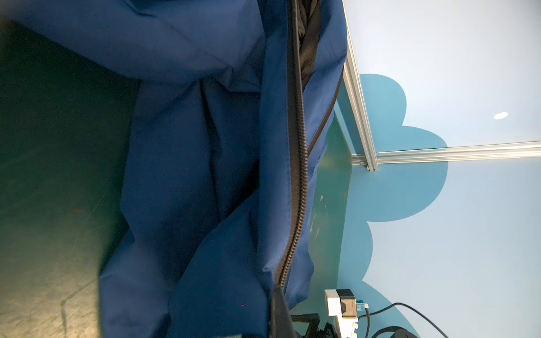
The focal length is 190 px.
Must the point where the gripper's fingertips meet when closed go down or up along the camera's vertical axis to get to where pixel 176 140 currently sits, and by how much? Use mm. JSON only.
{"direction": "up", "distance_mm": 87}

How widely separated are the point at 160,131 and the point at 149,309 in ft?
0.47

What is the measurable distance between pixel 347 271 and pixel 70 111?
83.7 cm

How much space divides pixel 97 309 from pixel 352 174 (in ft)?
2.84

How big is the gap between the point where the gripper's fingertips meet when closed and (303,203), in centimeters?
5.2

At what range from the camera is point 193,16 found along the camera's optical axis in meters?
0.10

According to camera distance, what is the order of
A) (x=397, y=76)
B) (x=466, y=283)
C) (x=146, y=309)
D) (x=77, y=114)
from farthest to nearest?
(x=466, y=283) > (x=397, y=76) > (x=146, y=309) > (x=77, y=114)

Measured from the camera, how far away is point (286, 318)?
70 mm

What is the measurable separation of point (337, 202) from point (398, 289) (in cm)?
34.0

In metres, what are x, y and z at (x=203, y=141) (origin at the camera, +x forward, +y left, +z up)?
(0.165, 0.055, 0.036)

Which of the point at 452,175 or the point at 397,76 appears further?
the point at 452,175

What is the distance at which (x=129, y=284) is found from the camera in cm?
15.9

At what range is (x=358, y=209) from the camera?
2.567 feet

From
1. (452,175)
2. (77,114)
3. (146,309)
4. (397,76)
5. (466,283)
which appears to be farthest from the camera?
(452,175)

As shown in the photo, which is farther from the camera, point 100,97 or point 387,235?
point 387,235

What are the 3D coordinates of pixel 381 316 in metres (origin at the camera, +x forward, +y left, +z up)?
(0.650, -0.397, -0.415)

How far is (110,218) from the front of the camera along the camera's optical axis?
0.511ft

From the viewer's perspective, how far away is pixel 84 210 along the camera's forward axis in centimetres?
14.3

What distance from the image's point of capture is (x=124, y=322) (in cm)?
16.1

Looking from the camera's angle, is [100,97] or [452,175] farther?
[452,175]

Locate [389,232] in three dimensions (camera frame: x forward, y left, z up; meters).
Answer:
(0.708, -0.462, -0.160)

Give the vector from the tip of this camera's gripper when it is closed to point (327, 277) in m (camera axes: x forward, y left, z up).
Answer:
(0.528, -0.203, -0.226)

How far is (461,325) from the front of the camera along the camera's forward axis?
1.809ft

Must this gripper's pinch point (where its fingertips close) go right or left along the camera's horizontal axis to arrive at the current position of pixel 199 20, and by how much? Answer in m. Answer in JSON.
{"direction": "left", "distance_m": 0.036}

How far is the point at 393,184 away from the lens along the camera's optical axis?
0.75 metres

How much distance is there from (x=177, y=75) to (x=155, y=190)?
3.36 inches

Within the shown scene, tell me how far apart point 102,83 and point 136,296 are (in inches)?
6.50
